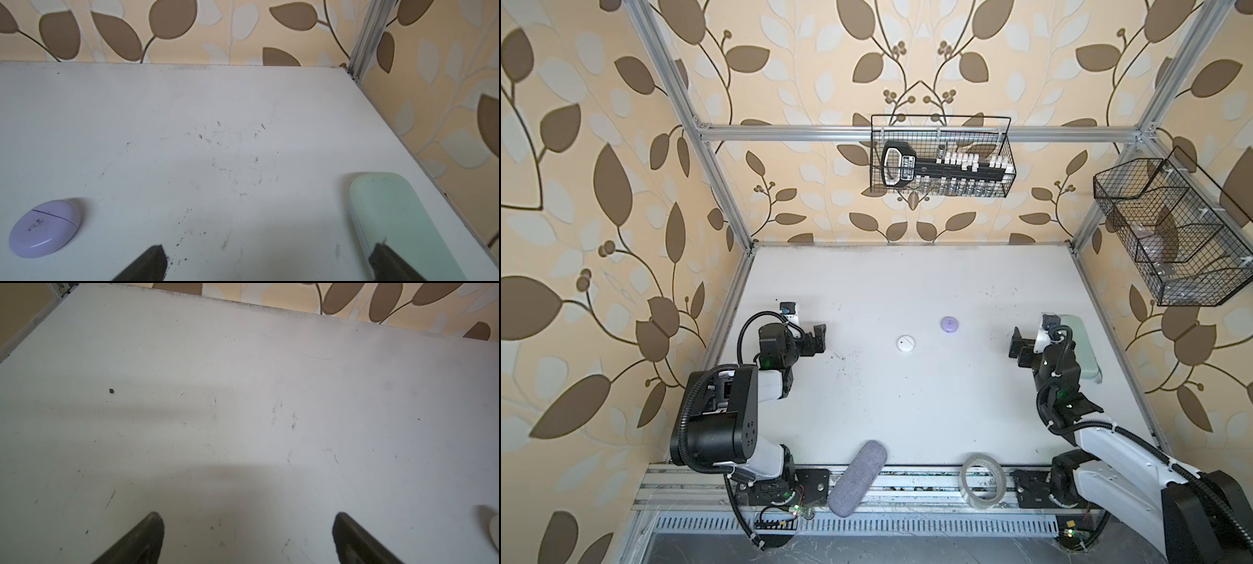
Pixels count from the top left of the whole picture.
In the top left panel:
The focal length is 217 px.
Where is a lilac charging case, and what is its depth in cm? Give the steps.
Position in the image: (44, 228)
Opposite edges: (33, 208), (58, 249)
Size in pixels = sqrt((58 - 33)**2 + (249 - 208)**2) = 48 px
Physical size ~ 4.7 cm
Depth = focal length * physical size / size in pixels = 217 * 4.7 / 48 = 21.2 cm
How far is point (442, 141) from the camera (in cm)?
36.5
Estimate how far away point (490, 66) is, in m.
0.298
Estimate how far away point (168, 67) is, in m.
0.455
